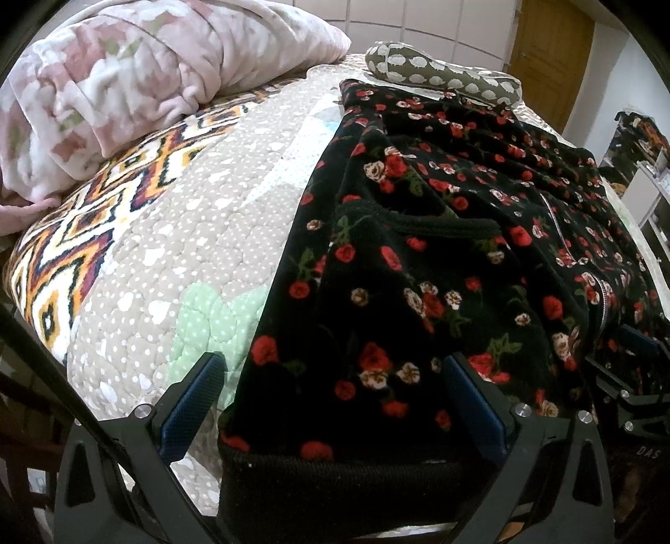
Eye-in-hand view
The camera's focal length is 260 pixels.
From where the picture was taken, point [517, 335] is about 10.1 centimeters away.
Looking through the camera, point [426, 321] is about 10.7 centimeters away.
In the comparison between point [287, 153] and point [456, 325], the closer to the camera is point [456, 325].
